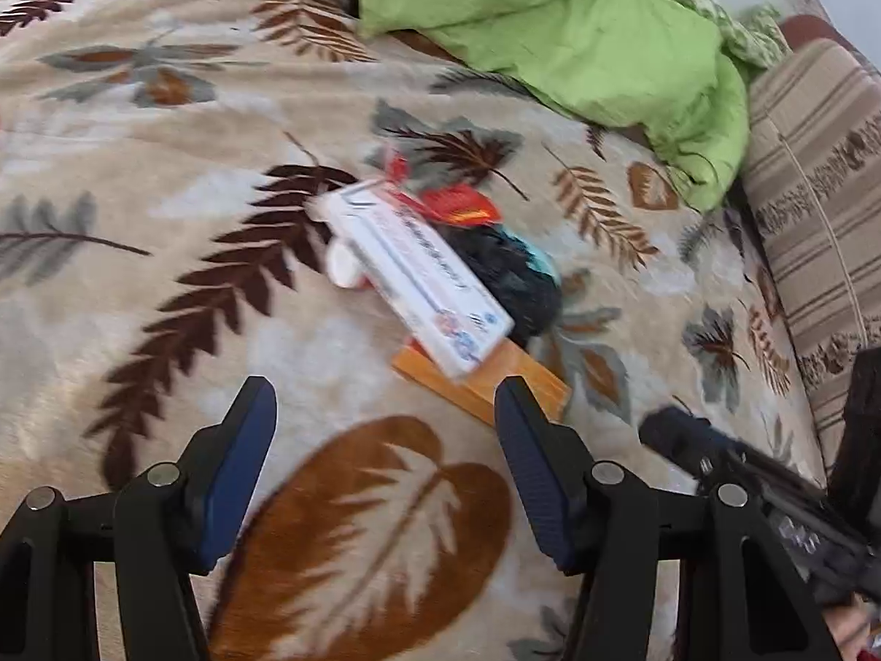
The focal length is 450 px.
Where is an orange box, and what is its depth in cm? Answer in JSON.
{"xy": [483, 377], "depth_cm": 22.4}
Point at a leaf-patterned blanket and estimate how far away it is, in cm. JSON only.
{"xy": [23, 235], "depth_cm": 17.6}
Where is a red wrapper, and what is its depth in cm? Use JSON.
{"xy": [456, 205], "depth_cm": 25.2}
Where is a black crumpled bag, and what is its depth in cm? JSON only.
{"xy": [516, 278], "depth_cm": 23.8}
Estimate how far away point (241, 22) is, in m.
0.354
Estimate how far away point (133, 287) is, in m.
0.193
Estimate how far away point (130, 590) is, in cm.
4.3
